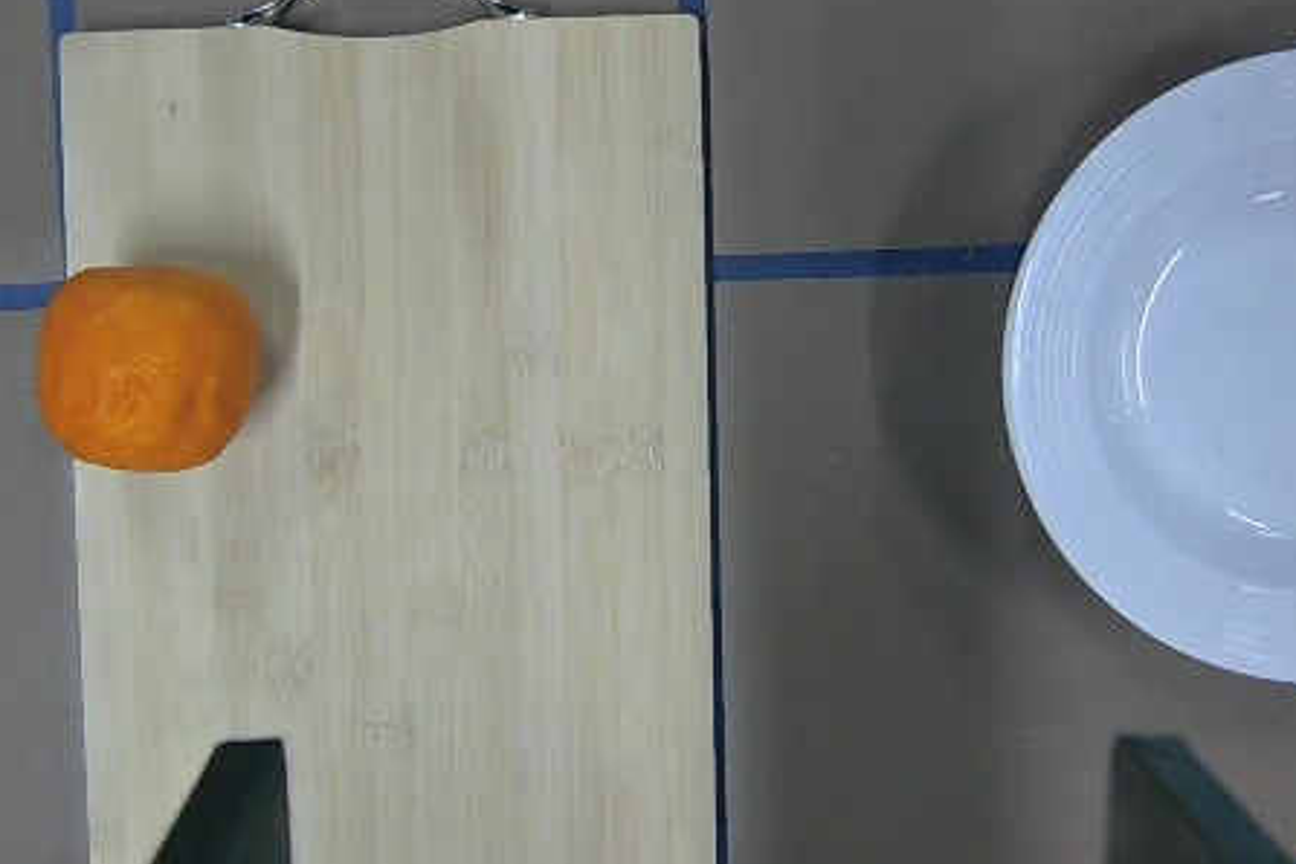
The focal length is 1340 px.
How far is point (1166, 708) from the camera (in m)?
0.51
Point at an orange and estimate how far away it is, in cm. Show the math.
Pixel: (146, 366)
Edges: (39, 368), (262, 368)
Span in pixels = 262 − 39 = 223 px
Actual span ≈ 7.4 cm
Depth = focal length × actual span / span in pixels = 1340 × 7.4 / 223 = 44.5 cm
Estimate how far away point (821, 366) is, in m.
0.51
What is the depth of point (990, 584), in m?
0.51
